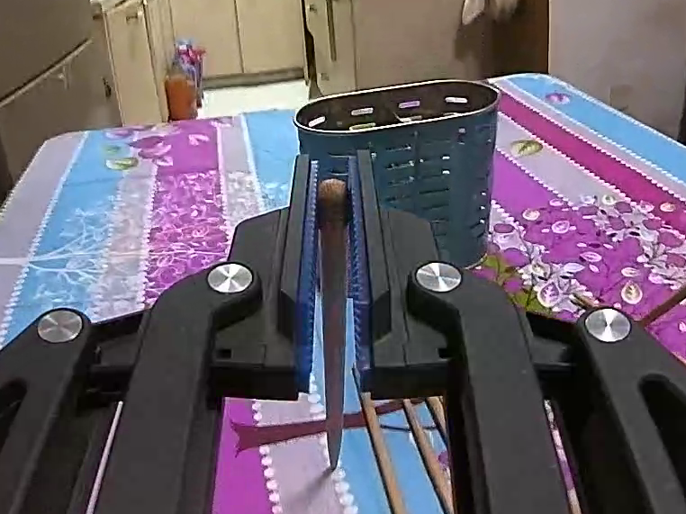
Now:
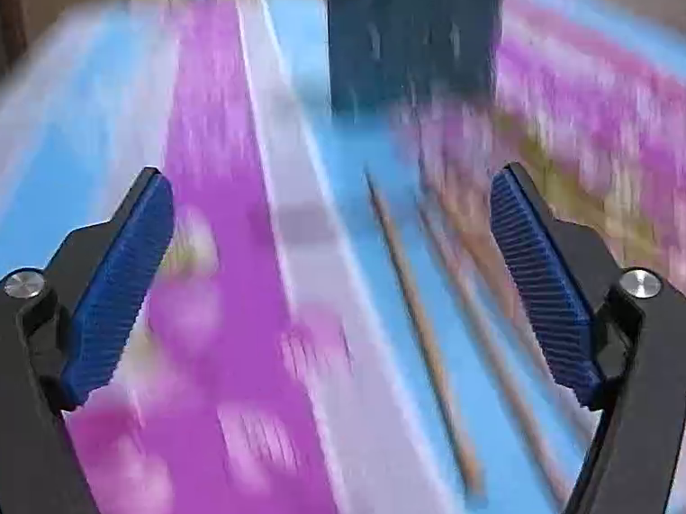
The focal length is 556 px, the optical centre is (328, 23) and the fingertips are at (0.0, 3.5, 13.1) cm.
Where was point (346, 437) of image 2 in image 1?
out of view
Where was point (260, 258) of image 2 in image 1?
[246, 463]
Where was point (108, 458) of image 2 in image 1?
out of view
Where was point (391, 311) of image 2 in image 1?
out of view
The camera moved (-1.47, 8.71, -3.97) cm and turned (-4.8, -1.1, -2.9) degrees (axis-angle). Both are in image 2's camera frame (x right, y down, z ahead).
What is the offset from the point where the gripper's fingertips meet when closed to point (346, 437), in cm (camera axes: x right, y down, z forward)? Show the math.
In image 1: out of view, so can't triangulate
Depth ≈ 17.6 cm
Right of the camera ≈ 0.7 cm
Down from the camera ≈ 16.4 cm
From the fingertips = (right, down, depth) − fingertips = (0.7, 16.4, 17.6) − (0.0, 3.5, 13.1) = (0.7, 12.9, 4.5) cm
If I closed now, would that point be between the fingertips? no
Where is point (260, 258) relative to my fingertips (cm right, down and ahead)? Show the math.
In image 1: (246, 463)
Lens distortion: too large to triangulate
Depth ≈ 28.9 cm
Right of the camera ≈ -3.8 cm
Down from the camera ≈ 13.1 cm
From the fingertips = (right, down, depth) − fingertips = (-3.8, 13.1, 28.9) − (0.0, 3.5, 13.1) = (-3.8, 9.6, 15.8) cm
If I closed now, would that point be between the fingertips? no
